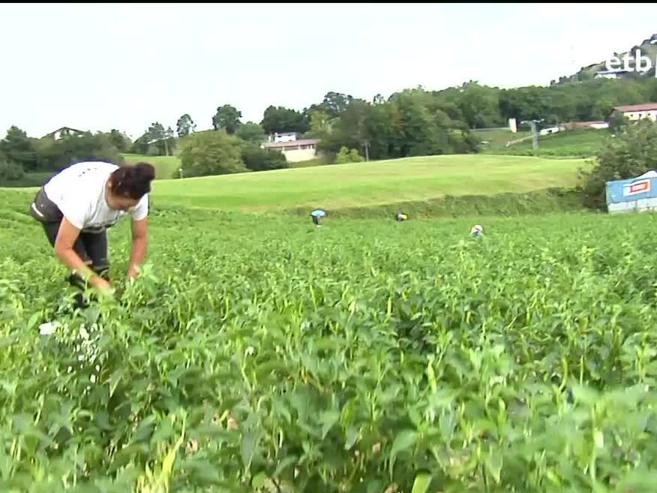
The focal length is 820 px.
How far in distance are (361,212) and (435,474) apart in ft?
115

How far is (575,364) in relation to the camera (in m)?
3.16

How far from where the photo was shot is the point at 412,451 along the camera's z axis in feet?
6.40

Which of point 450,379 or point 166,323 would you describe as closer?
point 450,379

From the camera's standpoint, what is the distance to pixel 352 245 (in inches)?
481

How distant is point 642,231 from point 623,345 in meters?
14.6

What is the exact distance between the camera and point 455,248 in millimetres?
8533

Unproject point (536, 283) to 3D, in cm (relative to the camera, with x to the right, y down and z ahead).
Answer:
(117, 21, 462)

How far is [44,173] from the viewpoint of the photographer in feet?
181

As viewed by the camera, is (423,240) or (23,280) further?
(423,240)

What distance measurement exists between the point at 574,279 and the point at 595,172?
40.4 meters

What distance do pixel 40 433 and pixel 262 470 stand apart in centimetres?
56

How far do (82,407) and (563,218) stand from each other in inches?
1158

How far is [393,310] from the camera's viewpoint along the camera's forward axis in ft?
13.7

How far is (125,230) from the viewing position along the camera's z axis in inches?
873

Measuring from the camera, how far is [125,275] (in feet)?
21.4

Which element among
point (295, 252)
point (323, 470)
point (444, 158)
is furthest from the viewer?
point (444, 158)

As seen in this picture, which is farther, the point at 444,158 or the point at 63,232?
the point at 444,158

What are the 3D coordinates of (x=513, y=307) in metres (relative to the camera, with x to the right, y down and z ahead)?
(0.92, 0.30, 4.09)

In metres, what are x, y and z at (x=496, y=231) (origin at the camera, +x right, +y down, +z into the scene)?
(4.02, -0.35, 19.75)

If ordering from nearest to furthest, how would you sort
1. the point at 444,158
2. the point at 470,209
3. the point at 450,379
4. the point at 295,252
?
the point at 450,379, the point at 295,252, the point at 470,209, the point at 444,158

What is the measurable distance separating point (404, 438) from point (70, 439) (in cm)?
101

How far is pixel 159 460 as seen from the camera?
2184 millimetres
